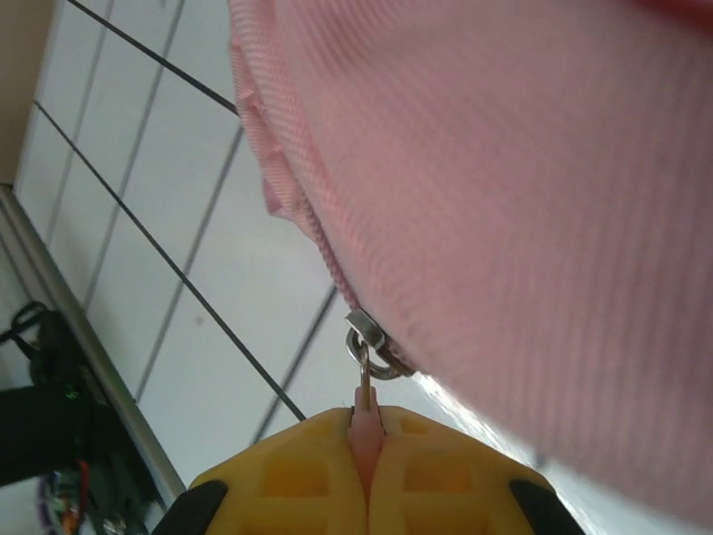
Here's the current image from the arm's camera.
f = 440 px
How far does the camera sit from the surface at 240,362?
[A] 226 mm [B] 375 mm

A

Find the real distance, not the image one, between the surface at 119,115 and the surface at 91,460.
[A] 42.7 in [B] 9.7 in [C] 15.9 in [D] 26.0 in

B

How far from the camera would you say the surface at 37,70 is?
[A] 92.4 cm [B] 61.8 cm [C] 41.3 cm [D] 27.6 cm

C

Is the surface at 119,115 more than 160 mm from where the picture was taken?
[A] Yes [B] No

A

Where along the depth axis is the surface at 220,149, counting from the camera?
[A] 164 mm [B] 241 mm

B

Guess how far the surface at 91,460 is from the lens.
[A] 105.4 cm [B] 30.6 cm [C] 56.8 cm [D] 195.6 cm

B

